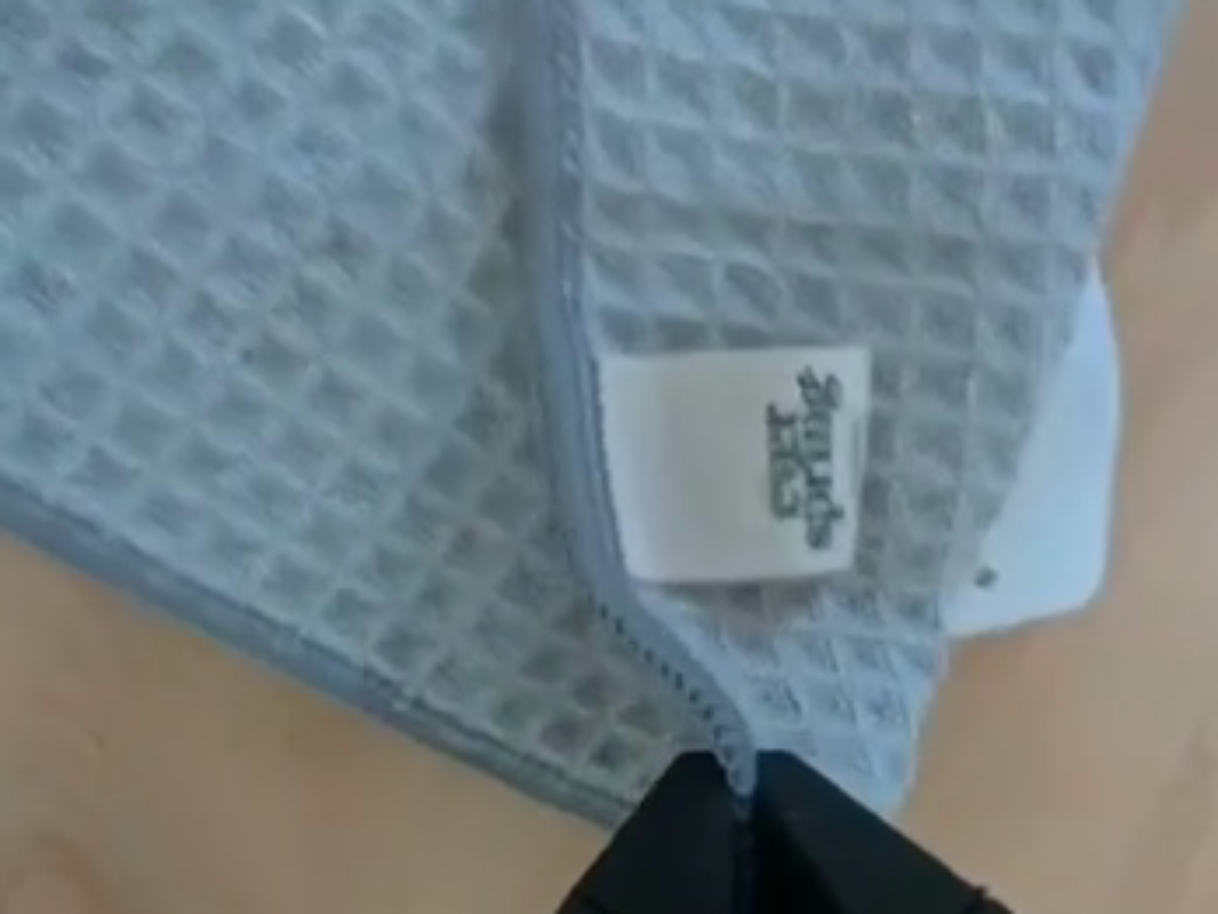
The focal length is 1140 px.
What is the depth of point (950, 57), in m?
0.119
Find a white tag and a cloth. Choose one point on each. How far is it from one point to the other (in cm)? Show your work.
White tag: at (729, 425), depth ≈ 12.1 cm
Cloth: at (183, 250), depth ≈ 11.2 cm
Offset in the image plane ≈ 5.7 cm
Depth offset = 12.1 - 11.2 = 0.9 cm
Distance = sqrt(offset in the image plane^2 + depth offset^2) = sqrt(5.7^2 + 0.9^2) = 5.8 cm
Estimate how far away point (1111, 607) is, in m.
0.149
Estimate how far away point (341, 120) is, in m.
0.112
